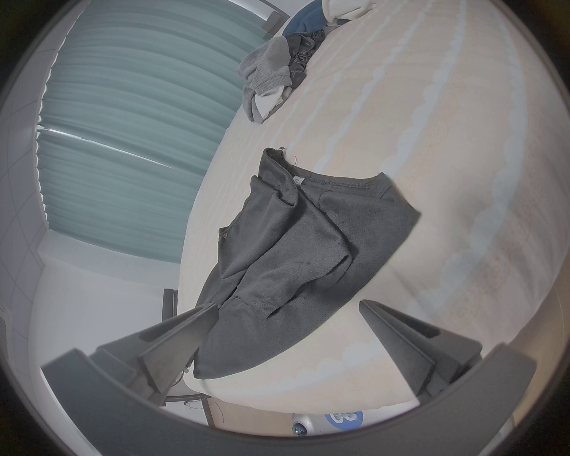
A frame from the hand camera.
> the spot at (270, 183) or the spot at (255, 333) nearer to camera
the spot at (255, 333)
> What's the range from the camera to the spot at (373, 111)?
11.6 centimetres
> How far is the spot at (299, 281) from me, looking through this camera?
12.2 centimetres
> Which object has the greater depth, the spot at (284, 110) or the spot at (335, 250)?
the spot at (284, 110)
> Looking at this photo, what's the depth of the spot at (147, 167)?
120.9 centimetres
> Using depth, how far is the spot at (284, 110) from the spot at (270, 183)?
19.3 centimetres
> what is distance between the spot at (373, 111) and the spot at (299, 281)
17.5 centimetres
